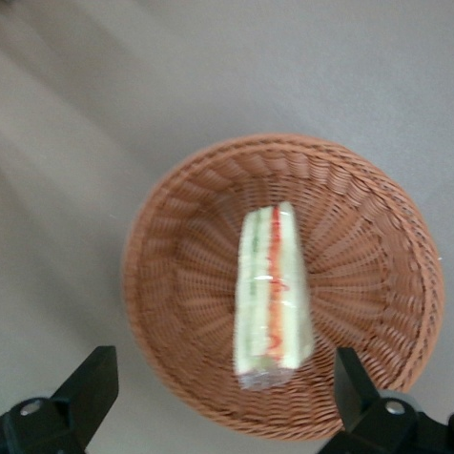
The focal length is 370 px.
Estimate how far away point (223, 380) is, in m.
0.392
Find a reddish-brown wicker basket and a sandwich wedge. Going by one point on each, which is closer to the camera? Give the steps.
Reddish-brown wicker basket: pixel (382, 258), depth: about 35.3 cm
Sandwich wedge: pixel (273, 291), depth: about 28.9 cm
Depths: 28.9 < 35.3
Closer to the camera: sandwich wedge
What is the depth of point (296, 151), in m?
0.307
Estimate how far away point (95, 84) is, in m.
0.384
